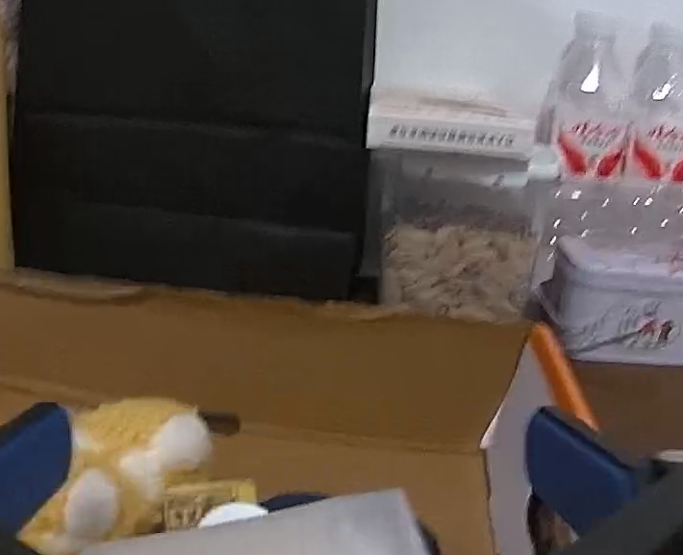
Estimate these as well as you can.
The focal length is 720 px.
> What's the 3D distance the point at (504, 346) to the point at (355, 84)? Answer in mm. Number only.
200
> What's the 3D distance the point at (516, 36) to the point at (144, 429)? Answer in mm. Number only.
427
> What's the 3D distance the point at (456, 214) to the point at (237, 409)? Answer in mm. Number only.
188
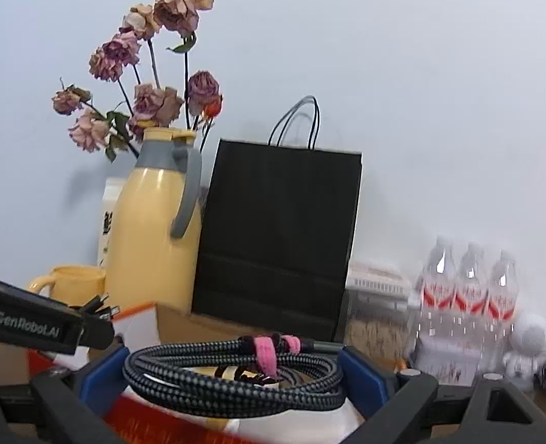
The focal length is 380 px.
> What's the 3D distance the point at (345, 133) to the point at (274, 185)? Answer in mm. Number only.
188
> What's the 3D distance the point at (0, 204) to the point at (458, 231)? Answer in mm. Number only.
1209
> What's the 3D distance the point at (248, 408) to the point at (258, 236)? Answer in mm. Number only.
525
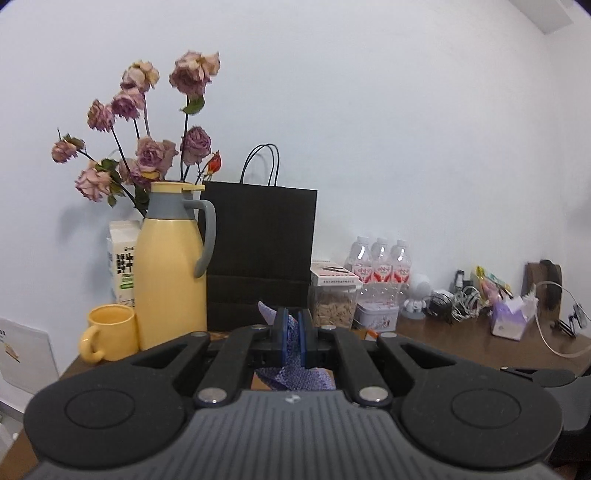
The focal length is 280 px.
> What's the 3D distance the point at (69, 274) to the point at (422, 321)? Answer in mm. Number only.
1043
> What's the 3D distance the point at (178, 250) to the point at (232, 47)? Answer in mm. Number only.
580
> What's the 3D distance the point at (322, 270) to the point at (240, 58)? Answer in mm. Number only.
597
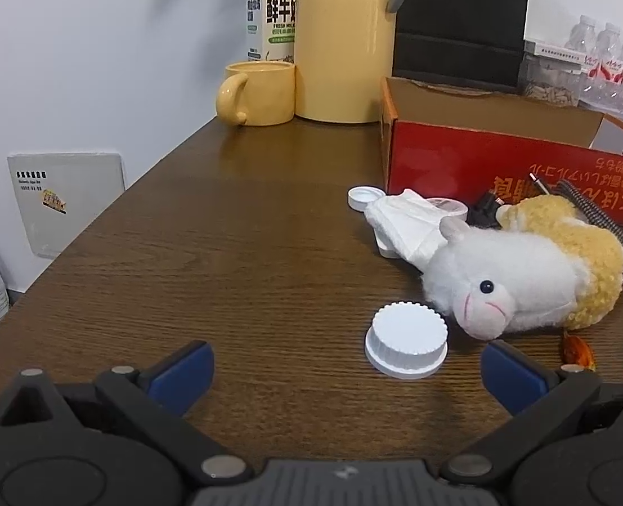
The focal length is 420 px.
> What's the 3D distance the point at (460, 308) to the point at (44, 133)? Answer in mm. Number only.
1109
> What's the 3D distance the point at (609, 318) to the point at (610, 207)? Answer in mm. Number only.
152
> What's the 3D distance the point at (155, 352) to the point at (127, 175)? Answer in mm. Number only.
856
